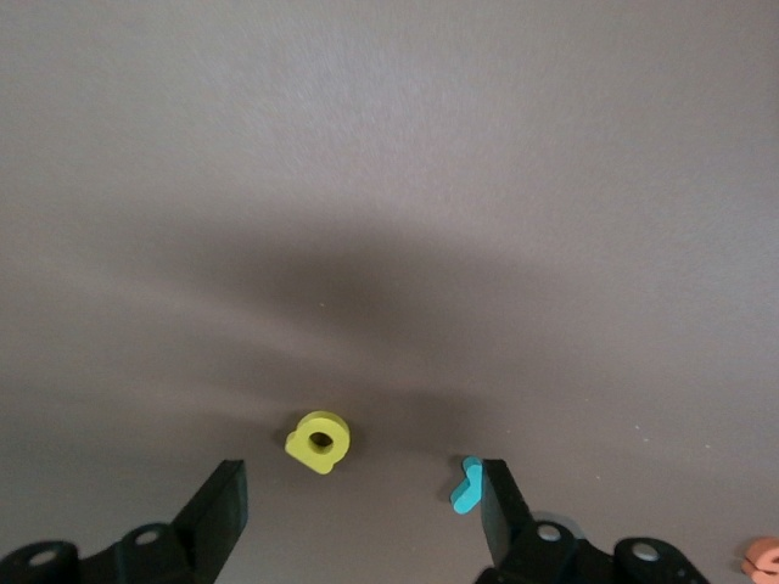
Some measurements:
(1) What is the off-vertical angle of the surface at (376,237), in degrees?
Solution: 90°
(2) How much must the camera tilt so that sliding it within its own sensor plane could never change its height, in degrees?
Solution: 14°
